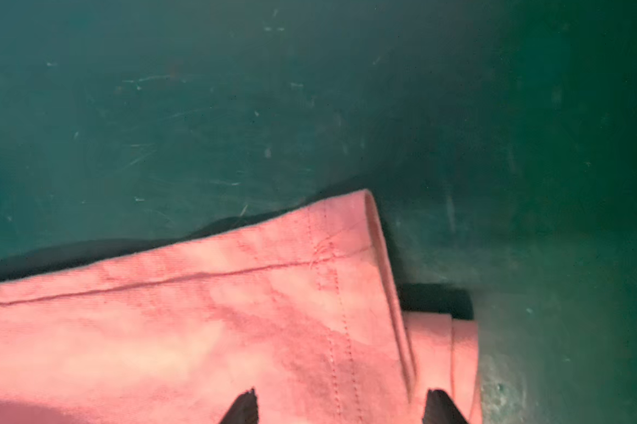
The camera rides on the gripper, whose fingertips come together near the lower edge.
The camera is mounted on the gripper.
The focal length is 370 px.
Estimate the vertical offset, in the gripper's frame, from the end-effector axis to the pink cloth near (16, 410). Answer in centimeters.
down: 5.9
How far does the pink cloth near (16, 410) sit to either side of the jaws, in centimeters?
left: 13.7
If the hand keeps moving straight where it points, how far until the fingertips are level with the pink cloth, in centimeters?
4.7
